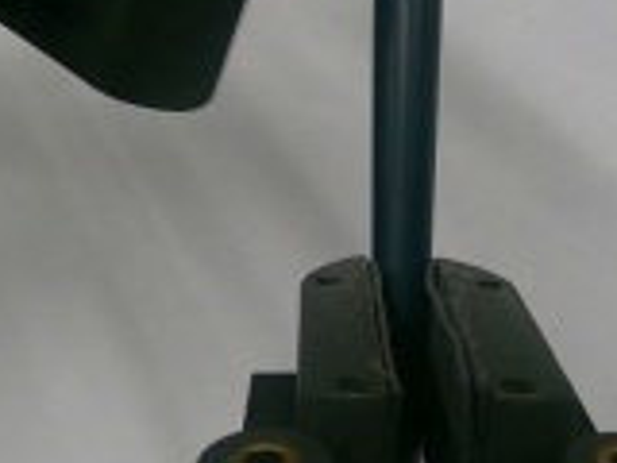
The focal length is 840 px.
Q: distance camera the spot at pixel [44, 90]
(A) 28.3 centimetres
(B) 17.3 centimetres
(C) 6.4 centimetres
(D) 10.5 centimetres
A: A
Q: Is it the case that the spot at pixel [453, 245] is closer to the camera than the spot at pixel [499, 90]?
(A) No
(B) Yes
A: B
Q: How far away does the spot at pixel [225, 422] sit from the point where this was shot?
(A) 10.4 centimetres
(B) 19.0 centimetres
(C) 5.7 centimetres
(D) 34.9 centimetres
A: B
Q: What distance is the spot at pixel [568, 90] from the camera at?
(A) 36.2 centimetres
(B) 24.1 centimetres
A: B
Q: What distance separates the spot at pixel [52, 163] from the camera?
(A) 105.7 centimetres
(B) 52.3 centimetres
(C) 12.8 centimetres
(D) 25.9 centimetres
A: D
